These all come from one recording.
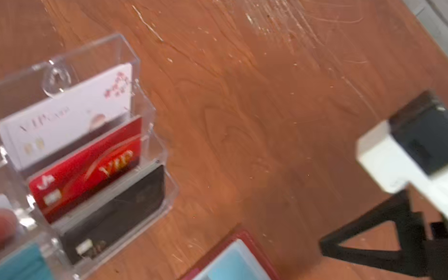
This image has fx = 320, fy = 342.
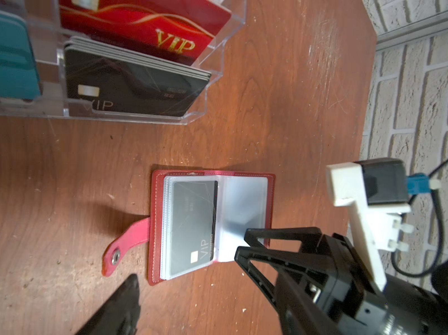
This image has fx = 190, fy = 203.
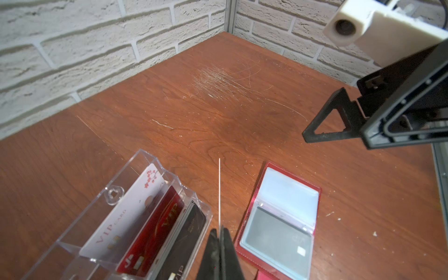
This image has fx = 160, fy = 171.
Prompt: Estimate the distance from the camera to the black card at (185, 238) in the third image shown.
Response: It's roughly 0.191m from the lens.

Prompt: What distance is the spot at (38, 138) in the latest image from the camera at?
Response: Depth: 0.291m.

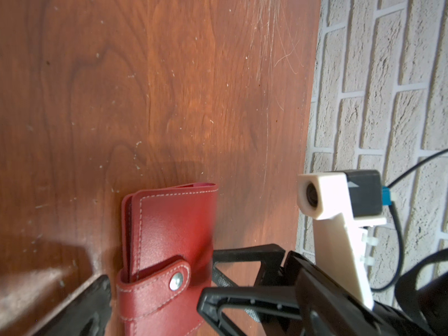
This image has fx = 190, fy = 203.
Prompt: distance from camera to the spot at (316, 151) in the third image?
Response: Around 0.337m.

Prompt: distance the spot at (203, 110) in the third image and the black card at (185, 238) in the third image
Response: About 0.257m.

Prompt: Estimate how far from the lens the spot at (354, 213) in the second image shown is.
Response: The camera is 0.158m from the spot at (354, 213) in the second image shown.

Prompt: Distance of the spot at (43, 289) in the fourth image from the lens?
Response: Approximately 0.075m.

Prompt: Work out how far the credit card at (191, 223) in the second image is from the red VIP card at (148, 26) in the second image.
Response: That's roughly 0.154m.

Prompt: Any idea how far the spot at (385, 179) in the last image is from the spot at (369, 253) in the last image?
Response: About 0.164m, straight-line.

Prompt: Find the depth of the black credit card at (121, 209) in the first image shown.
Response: Close to 0.227m.

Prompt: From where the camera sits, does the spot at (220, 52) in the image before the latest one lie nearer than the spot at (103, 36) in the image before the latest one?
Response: no

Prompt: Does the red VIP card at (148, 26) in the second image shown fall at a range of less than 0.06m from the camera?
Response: no

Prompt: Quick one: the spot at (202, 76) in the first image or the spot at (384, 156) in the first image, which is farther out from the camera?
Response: The spot at (202, 76) in the first image.

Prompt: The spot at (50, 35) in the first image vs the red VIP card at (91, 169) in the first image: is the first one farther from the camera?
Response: yes

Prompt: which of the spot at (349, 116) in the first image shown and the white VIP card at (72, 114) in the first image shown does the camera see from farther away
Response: I'd go with the spot at (349, 116) in the first image shown.

